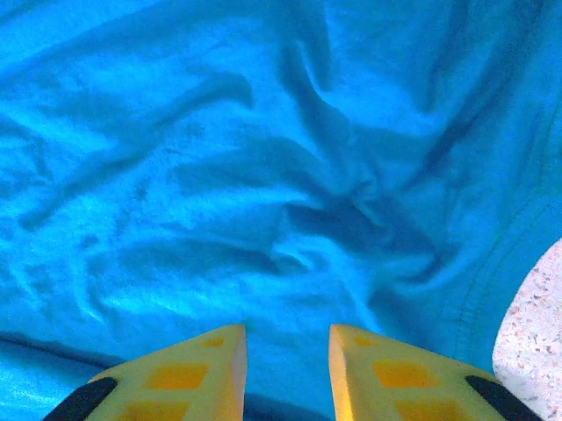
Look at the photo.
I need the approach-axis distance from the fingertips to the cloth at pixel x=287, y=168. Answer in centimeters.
Looks like 8.1 centimeters.

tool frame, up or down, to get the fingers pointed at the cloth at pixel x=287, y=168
It's up.

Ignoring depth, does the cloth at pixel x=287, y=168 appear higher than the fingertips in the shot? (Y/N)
Y.

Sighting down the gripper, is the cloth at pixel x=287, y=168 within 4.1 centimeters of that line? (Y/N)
Y

